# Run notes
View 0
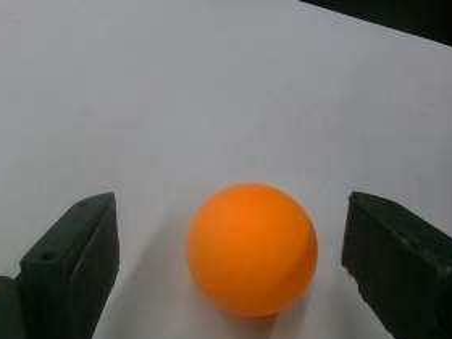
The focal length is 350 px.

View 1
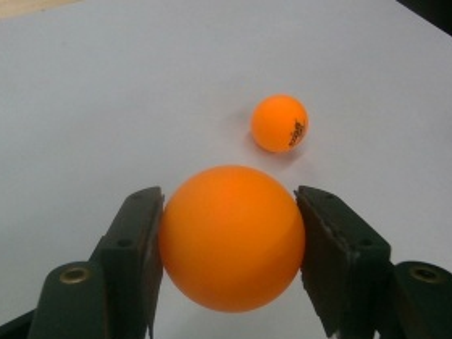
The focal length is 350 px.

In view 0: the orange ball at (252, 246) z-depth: 3.6 inches
